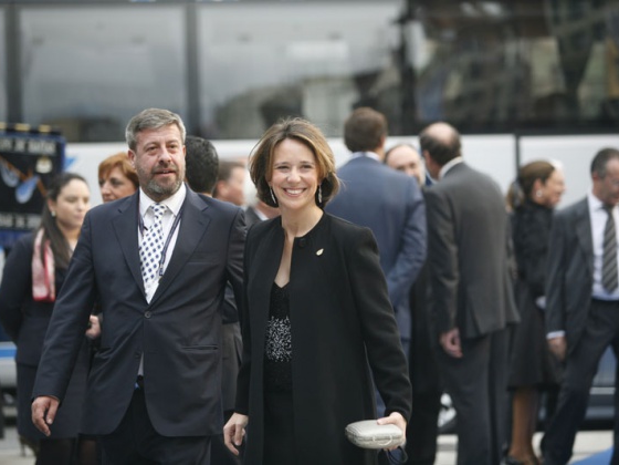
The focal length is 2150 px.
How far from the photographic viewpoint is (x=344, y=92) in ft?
69.7

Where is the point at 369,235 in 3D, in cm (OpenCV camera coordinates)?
(20, 1, 714)

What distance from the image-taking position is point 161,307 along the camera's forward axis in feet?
25.8

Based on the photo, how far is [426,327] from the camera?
1315 centimetres

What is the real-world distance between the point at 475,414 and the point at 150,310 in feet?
16.4

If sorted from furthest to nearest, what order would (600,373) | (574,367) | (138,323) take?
1. (600,373)
2. (574,367)
3. (138,323)

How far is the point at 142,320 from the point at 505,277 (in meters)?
5.36

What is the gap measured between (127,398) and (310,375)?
1.14m

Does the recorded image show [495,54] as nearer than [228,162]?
No

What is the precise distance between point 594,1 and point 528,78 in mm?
976

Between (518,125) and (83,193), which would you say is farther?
(518,125)

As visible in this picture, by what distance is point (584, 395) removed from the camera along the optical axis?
13.5 m

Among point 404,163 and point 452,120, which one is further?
point 452,120

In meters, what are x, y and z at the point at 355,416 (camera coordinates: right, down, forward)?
(0.15, 0.60, 7.00)

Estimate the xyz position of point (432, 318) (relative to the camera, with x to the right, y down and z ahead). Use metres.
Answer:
(0.72, 0.50, 12.61)

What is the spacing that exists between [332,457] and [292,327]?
442 mm

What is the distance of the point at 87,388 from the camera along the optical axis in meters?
8.04

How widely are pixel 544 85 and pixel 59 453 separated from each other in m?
11.4

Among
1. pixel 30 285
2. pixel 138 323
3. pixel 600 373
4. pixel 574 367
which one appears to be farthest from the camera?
pixel 600 373

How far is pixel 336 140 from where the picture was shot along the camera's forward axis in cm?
2099

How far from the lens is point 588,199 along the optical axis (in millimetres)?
13675

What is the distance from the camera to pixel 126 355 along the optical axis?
7.89 m

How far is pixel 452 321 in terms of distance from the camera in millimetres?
12407
